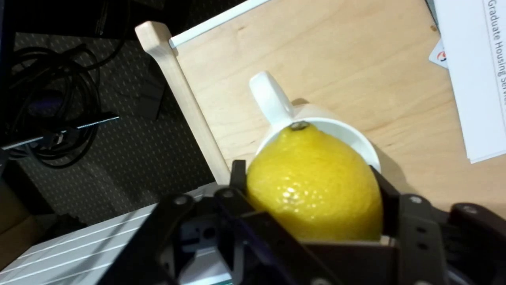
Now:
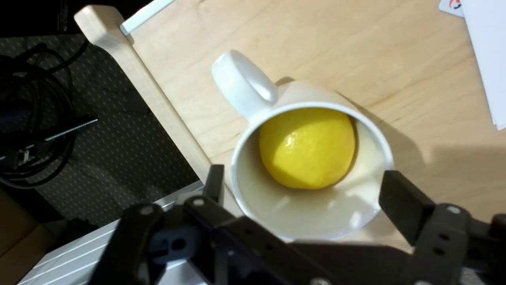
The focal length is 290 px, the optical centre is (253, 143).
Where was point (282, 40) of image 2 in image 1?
[301, 68]
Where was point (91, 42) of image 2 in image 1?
[145, 50]
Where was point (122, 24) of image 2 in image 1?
[171, 39]
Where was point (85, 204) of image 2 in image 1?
[79, 201]
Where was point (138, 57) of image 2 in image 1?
[179, 67]
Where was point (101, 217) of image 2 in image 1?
[91, 216]
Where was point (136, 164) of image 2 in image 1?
[136, 167]
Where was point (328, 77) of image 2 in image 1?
[335, 103]
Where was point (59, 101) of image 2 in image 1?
[88, 96]
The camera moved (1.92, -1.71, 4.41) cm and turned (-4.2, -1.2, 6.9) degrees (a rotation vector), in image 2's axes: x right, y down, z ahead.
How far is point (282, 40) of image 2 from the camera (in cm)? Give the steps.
Match in image 1: (301, 68)
Lens distortion: small
Without the rotation = (301, 68) rotated by (4.2, 1.2, -6.9) degrees = (297, 39)
Shift in x = 297 - 282 = 15 px
Pixels from centre = 297 - 253 = 44 px
Depth = (focal length × move right - pixels from centre × move ahead) / shift = (290 × 1.92 - 44 × 4.41) / 15 = (556.8 - 194.04) / 15 = 362.76 / 15 = 24.2 cm
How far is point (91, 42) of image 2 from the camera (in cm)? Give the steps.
Match in image 1: (145, 50)
Lens distortion: small
Without the rotation = (145, 50) rotated by (4.2, 1.2, -6.9) degrees = (137, 41)
Shift in x = 137 - 91 = 46 px
Pixels from centre = 137 - 253 = -116 px
Depth = (focal length × move right - pixels from centre × move ahead) / shift = (290 × 1.92 - (-116) × 4.41) / 46 = (556.8 - (-511.56)) / 46 = 1068.36 / 46 = 23.2 cm
